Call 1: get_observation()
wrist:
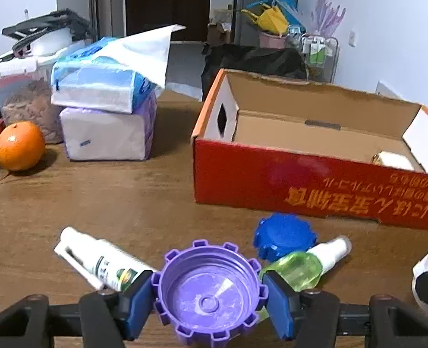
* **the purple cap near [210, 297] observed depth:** 146 mm
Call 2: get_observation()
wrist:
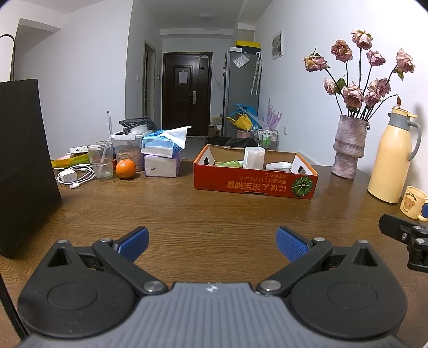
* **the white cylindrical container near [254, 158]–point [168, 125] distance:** 4565 mm
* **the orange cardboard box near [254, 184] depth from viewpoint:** 510 mm
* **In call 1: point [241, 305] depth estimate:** 142 mm
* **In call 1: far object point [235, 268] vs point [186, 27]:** point [186, 27]
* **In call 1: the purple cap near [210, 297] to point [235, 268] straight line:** 19 mm
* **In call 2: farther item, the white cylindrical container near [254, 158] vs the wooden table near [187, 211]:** the white cylindrical container
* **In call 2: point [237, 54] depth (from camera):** 2738 mm
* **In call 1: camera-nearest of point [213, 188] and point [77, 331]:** point [77, 331]
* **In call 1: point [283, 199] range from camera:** 300 mm
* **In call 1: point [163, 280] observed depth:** 139 mm
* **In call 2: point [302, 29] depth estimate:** 1343 mm
